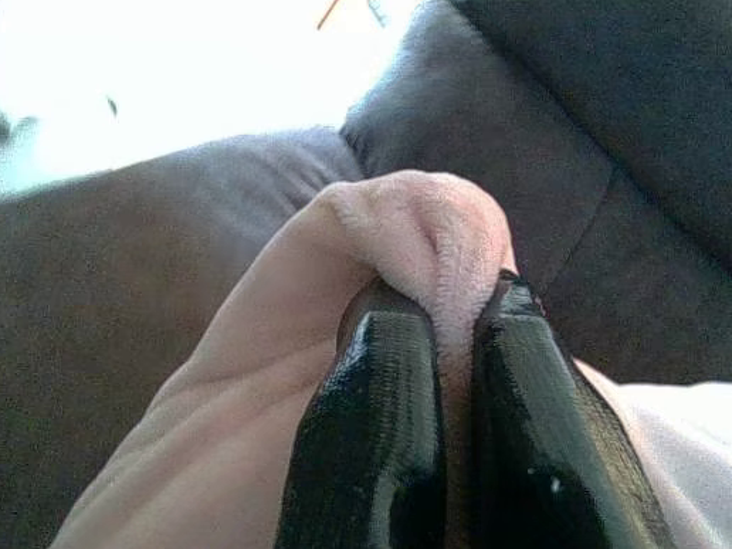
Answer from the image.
Prompt: Relative to the camera, is the point at (x=643, y=29) nearer than the point at (x=50, y=261)? Write 1 for yes and 0 for no.
Response: 0

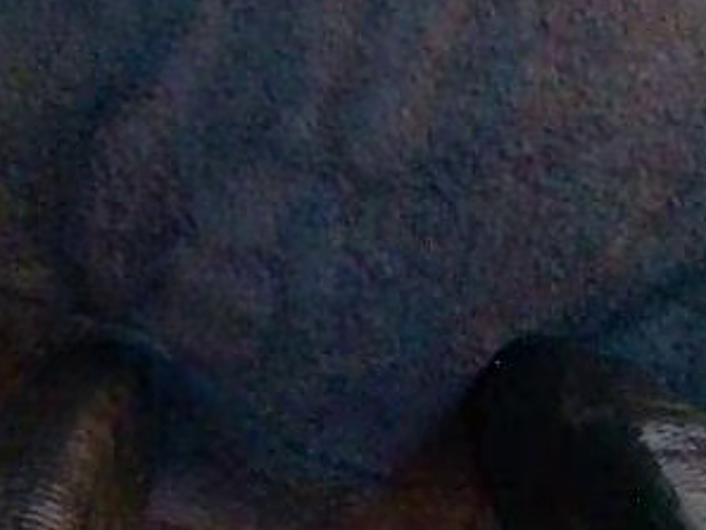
Prompt: Relative to the camera, is the point at (x=319, y=110) nearer than the point at (x=200, y=495)? Write 1 for yes and 0 for no.
Response: 1

